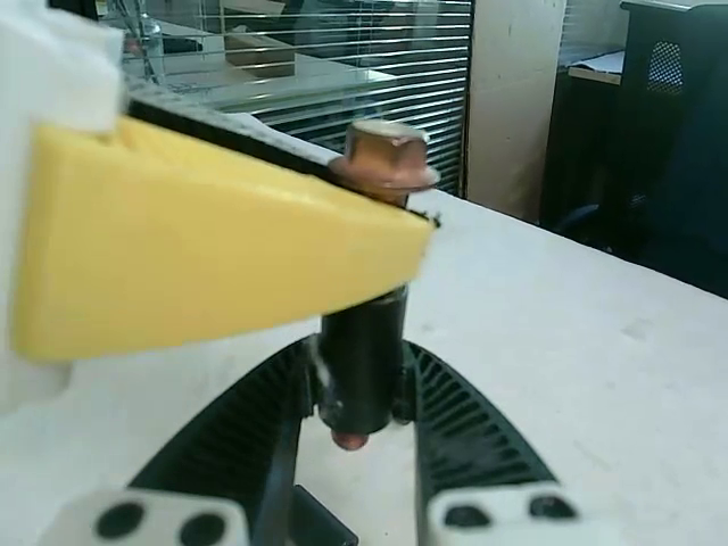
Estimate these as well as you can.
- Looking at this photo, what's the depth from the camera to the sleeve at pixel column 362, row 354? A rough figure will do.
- About 12 cm
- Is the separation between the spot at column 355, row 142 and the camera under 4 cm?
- No
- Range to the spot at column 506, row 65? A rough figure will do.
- About 160 cm
